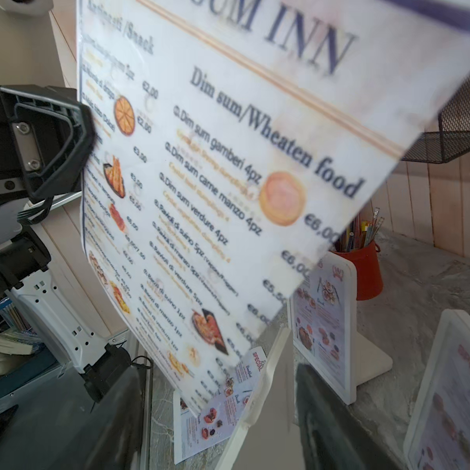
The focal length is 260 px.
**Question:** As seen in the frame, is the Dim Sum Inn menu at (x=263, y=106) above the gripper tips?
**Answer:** yes

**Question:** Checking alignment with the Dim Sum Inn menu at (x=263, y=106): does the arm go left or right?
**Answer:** right

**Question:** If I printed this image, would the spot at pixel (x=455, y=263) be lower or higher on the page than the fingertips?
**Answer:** higher

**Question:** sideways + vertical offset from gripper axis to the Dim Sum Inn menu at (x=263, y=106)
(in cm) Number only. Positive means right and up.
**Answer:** (1.1, 8.4)

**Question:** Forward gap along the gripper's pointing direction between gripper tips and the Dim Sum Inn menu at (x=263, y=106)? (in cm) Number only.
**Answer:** 2.0

